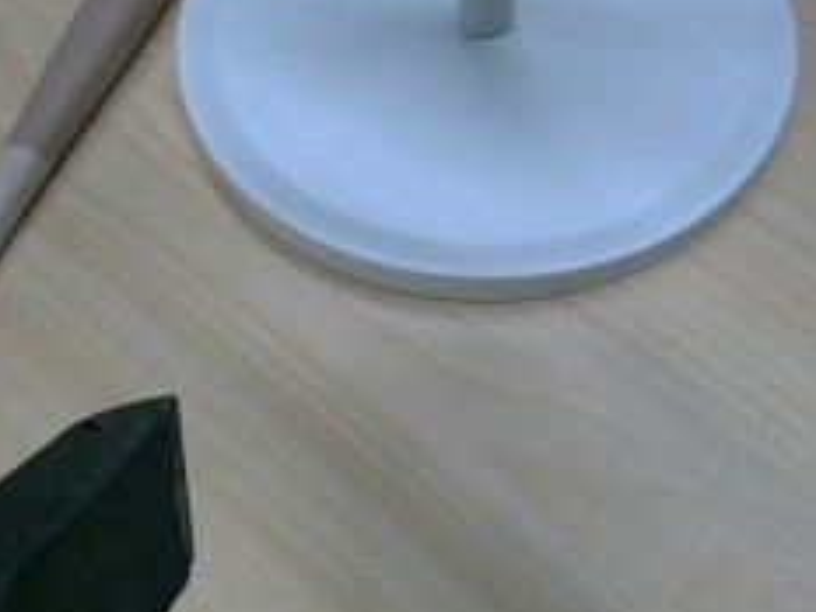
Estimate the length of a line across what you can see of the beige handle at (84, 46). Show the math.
Physical size ≈ 2.1 cm
Edges: (64, 33), (119, 69)
Size in pixels = √((119 - 64)² + (69 - 33)²) = 66 px
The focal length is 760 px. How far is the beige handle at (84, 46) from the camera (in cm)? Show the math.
Distance from the camera = focal length × physical size / size in pixels = 760 × 2.1 / 66 = 24.2 cm
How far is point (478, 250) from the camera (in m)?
0.221
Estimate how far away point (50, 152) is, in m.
0.241
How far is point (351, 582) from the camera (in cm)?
19.4
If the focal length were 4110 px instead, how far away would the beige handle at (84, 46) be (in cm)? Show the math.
Distance from the camera = focal length × physical size / size in pixels = 4110 × 2.1 / 66 = 130.8 cm
